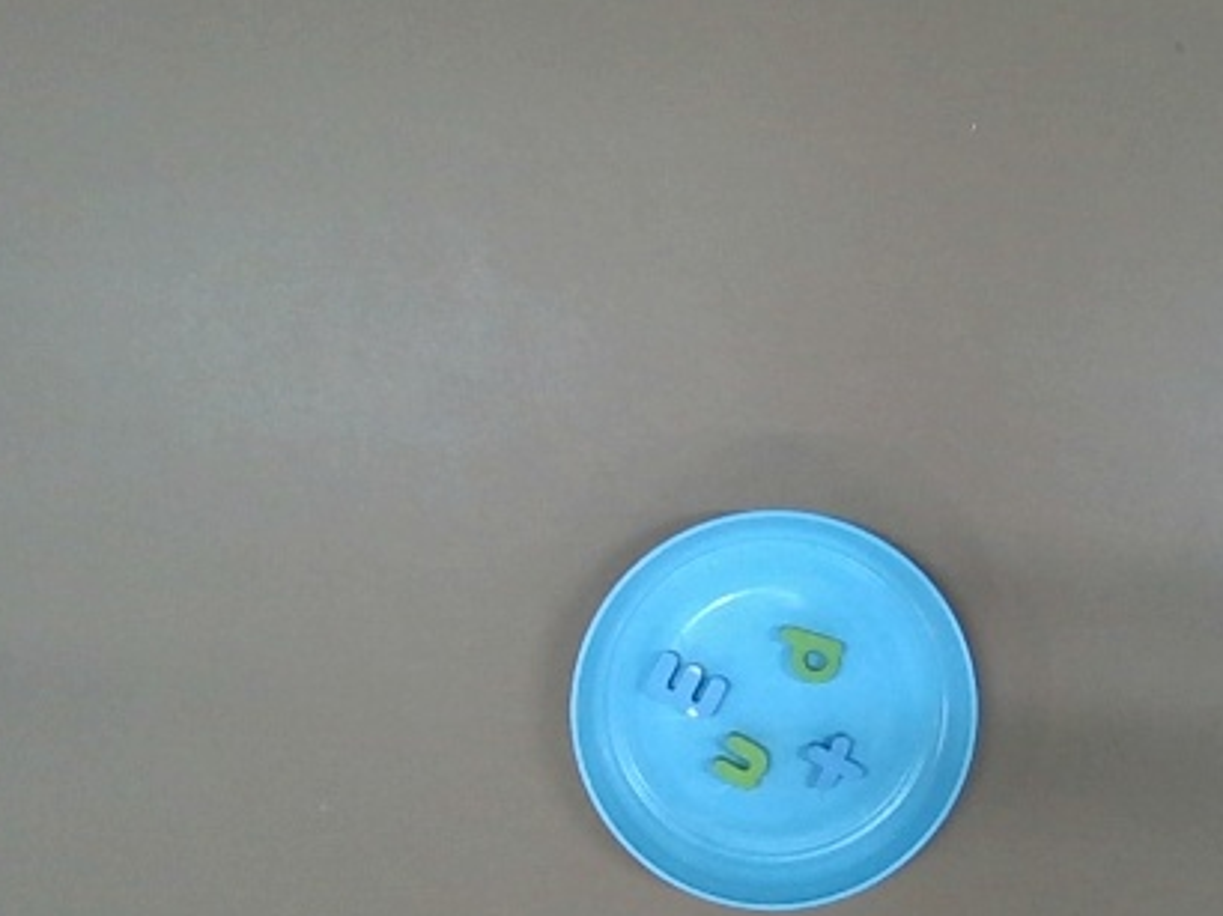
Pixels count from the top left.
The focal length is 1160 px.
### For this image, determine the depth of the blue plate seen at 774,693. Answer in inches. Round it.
23 inches

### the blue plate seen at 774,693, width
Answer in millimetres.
199 millimetres

